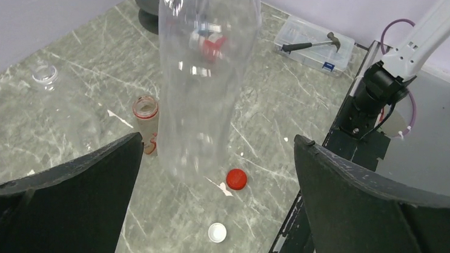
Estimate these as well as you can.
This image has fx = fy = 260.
To bring the white cap at x=217, y=232 over to the red cap at x=237, y=177, does the robot need to move it down or up in the image?
up
Does the red cap at x=237, y=177 have a width below 2 cm? Write 1 for yes and 0 for no.
0
